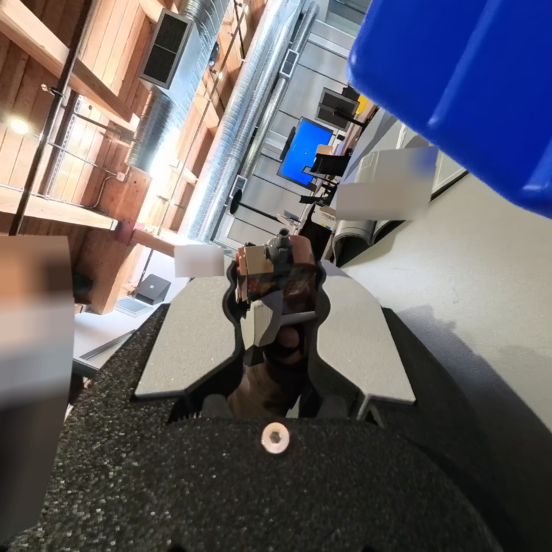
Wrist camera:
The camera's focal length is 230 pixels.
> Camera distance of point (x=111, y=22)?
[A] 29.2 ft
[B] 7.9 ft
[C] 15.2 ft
B
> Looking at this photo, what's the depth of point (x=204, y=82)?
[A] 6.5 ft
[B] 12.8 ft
B
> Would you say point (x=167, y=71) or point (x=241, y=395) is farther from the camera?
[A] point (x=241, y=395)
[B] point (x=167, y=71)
B
